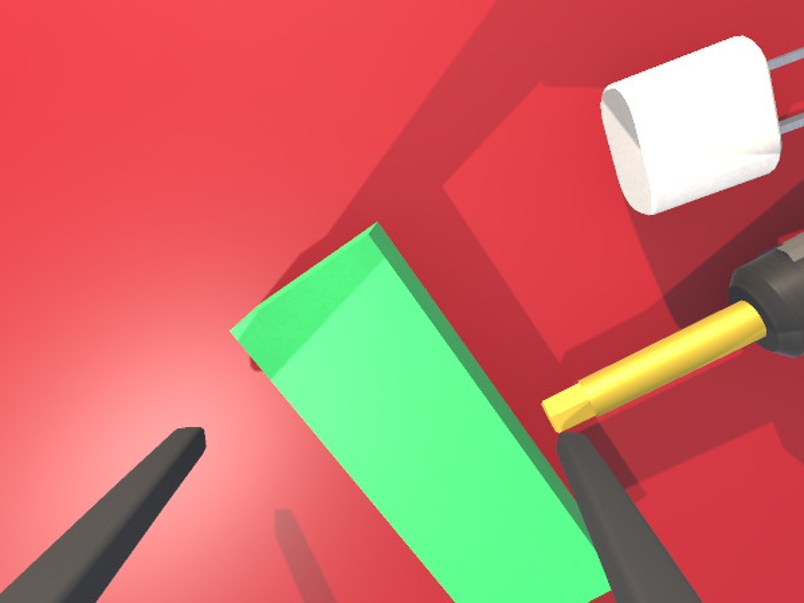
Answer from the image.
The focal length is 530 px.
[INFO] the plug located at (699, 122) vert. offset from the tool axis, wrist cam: 3 inches up
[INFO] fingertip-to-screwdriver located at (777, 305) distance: 3 inches
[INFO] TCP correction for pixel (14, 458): 4 inches left, 1 inch down
